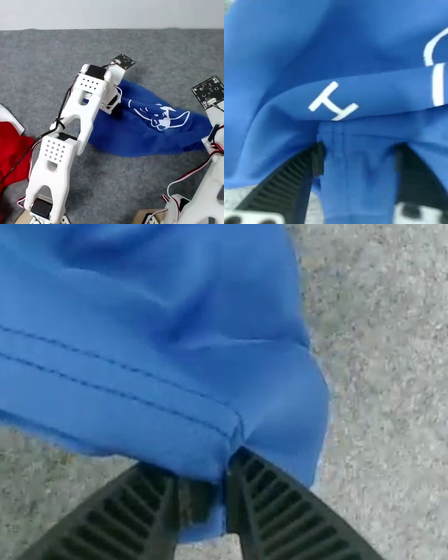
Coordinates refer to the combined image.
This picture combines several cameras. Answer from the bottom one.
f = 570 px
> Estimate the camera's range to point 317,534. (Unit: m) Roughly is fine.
0.10 m
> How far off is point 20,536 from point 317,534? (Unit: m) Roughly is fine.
0.19 m
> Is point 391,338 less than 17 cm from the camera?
No
